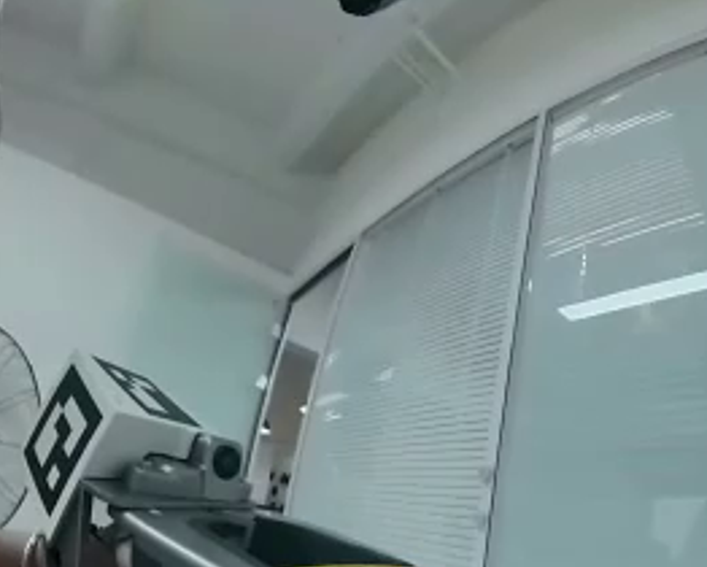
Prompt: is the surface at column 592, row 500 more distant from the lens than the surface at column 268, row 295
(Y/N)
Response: N

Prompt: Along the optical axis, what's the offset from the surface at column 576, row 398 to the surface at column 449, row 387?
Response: 348 millimeters

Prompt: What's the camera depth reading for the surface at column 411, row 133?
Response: 2292 millimeters

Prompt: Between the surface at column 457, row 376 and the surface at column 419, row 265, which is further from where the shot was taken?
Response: the surface at column 419, row 265

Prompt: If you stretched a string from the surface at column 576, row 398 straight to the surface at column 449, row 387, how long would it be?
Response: 391 millimeters

